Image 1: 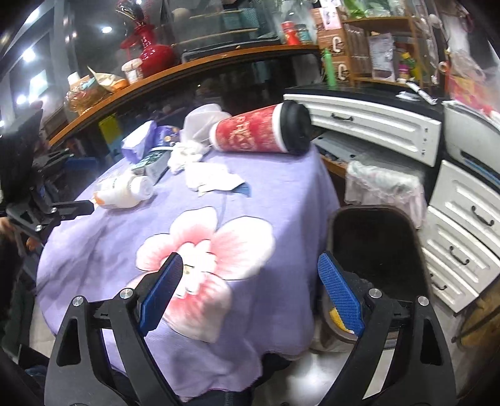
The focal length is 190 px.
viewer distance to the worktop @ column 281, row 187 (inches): 9.2
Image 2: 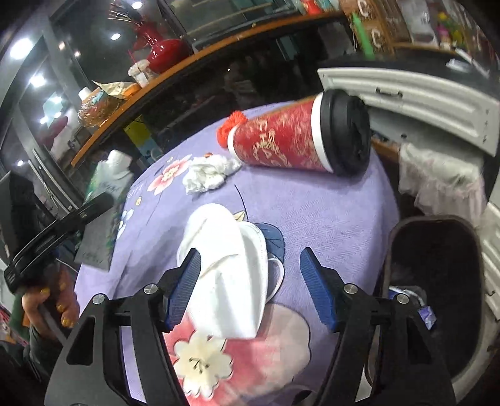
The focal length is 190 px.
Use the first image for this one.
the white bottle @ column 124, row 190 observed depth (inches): 10.4
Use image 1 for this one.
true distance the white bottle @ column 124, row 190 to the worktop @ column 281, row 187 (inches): 9.6
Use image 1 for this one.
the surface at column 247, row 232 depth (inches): 7.4
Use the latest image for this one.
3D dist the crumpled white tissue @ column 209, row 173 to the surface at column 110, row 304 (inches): 9.5
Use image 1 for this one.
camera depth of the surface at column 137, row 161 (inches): 13.8
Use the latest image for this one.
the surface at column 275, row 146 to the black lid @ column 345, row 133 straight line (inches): 3.1
